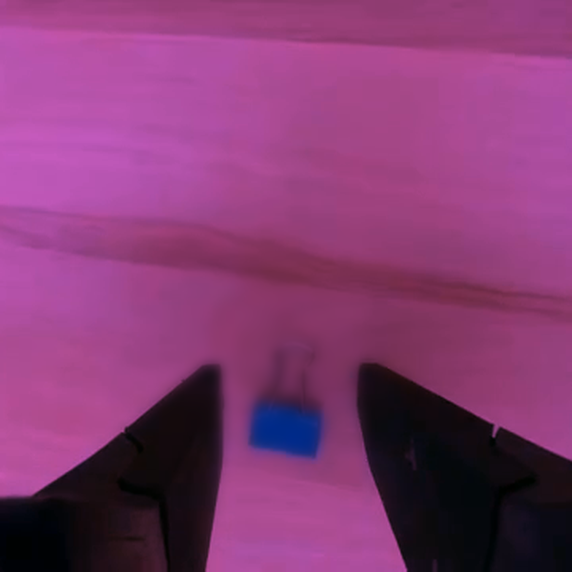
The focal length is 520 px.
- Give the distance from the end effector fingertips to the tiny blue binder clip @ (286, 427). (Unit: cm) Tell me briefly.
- It measures 1.1 cm.
